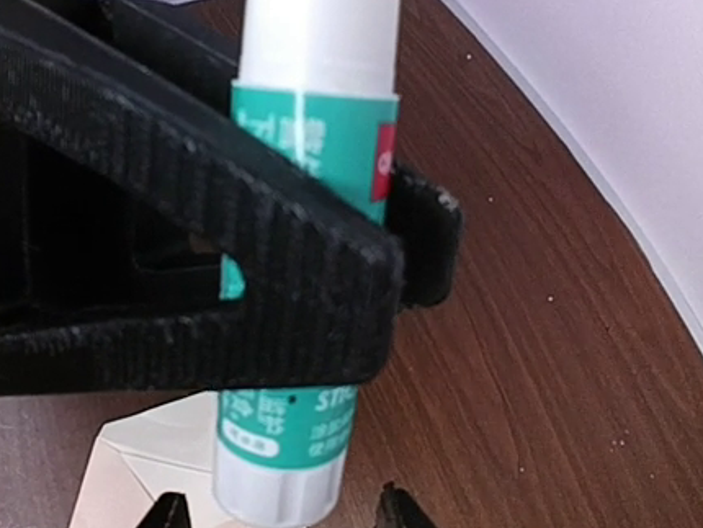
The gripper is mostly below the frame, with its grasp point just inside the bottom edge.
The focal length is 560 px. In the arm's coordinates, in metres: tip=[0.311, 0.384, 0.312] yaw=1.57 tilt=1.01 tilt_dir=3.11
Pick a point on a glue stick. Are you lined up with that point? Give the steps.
Glue stick: pixel (316, 98)
Spot straight below the gripper: (283, 519)
Gap right in the image ≈ 0.001 m
Gap up in the image ≈ 0.034 m
Image right, in the arm's axes = (cos(yaw), sin(yaw)) = (cos(1.57), sin(1.57)) = (0.001, 1.000)
Image up, in the arm's axes = (-sin(yaw), cos(yaw)) = (-1.000, 0.001)
Move = gap right · image right + gap up · image up = 0.001 · (0.001, 1.000) + 0.034 · (-1.000, 0.001) = (-0.034, 0.001) m
Target = tip + move = (0.311, 0.384) + (-0.034, 0.001) = (0.277, 0.385) m
Length of the move = √((-0.034)² + 0.001²) = 0.034 m
Lined up (within 0.02 m)? 0.034 ≥ 0.02, so no
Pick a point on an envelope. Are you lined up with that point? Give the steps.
Envelope: pixel (156, 453)
Spot straight below the gripper: (283, 519)
Gap right in the image ≈ -0.074 m
Gap up in the image ≈ 0.065 m
Image right, in the arm's axes = (cos(yaw), sin(yaw)) = (cos(1.57), sin(1.57)) = (0.001, 1.000)
Image up, in the arm's axes = (-sin(yaw), cos(yaw)) = (-1.000, 0.001)
Move = gap right · image right + gap up · image up = -0.074 · (0.001, 1.000) + 0.065 · (-1.000, 0.001) = (-0.065, -0.074) m
Target = tip + move = (0.311, 0.384) + (-0.065, -0.074) = (0.246, 0.310) m
Length of the move = √((-0.065)² + (-0.074)²) = 0.098 m
Lined up (within 0.02 m)? 0.098 ≥ 0.02, so no
